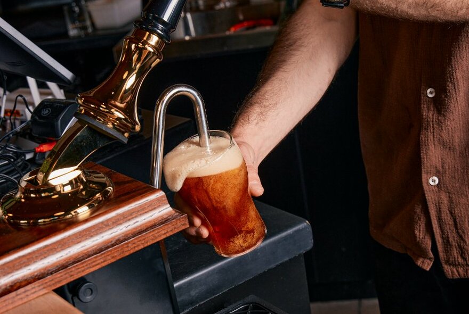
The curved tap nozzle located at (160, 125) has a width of 6.3 cm.
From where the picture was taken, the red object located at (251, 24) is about 257.3 cm away.
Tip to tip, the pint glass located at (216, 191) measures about 14.4 cm.
